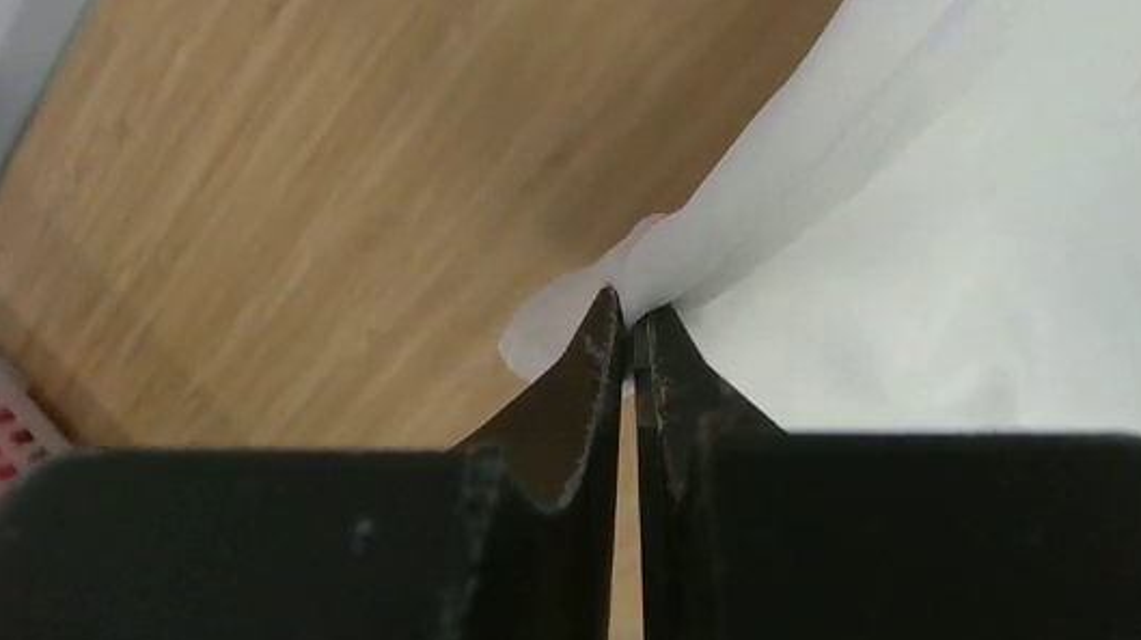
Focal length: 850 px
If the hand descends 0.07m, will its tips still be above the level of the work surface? Yes
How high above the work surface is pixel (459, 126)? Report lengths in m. 0.000m
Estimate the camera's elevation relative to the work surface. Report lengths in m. 0.220m
